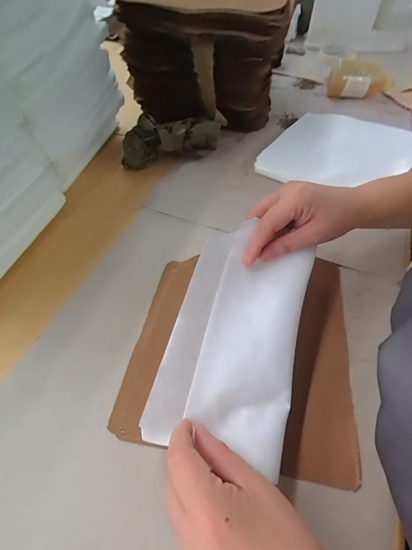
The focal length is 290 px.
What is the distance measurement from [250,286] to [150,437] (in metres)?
0.156

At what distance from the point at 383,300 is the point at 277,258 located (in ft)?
0.487

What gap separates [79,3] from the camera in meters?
0.378

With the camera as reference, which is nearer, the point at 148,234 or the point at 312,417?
the point at 312,417

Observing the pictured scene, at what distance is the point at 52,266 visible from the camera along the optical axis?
1.262 feet

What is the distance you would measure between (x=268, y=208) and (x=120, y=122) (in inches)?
15.30

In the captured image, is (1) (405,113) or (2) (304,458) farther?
(1) (405,113)

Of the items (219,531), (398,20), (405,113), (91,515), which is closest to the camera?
(219,531)

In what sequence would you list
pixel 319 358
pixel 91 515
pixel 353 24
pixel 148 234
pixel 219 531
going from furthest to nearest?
pixel 353 24, pixel 148 234, pixel 319 358, pixel 91 515, pixel 219 531

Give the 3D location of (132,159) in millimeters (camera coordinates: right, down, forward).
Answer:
(-116, -184, 467)

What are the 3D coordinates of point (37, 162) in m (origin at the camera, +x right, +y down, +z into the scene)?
(-0.210, -0.140, 0.365)

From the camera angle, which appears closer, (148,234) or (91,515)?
(91,515)

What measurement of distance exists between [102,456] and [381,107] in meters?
0.764

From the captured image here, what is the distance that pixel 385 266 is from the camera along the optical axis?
14.73 inches

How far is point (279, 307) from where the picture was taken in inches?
11.02

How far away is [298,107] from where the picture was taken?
61.9 cm

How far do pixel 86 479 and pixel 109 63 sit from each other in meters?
0.567

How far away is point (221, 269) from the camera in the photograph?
291mm

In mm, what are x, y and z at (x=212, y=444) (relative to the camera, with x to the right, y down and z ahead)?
(5, 126, 219)

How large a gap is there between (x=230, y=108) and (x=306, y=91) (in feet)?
0.925

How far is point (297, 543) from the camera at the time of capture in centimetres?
16.5

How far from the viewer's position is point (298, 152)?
503 millimetres

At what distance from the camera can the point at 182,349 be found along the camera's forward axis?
0.266 m
